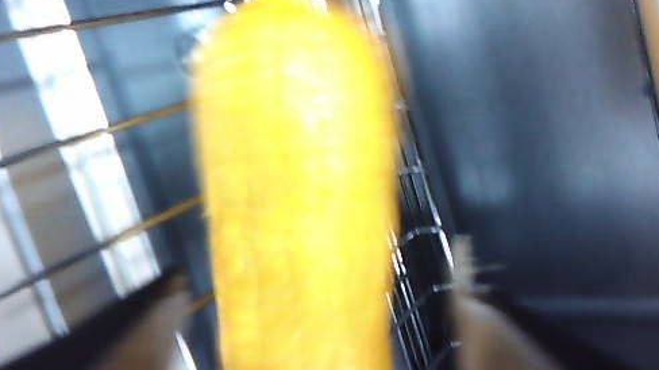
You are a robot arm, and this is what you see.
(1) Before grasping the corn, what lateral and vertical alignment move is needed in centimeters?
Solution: The in-plane displacement between the gripper axis and the corn amounts to 0.5 centimetres to the left and 0.9 centimetres up.
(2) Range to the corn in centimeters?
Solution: The distance between the camera and the corn comes out to 13.0 centimetres.
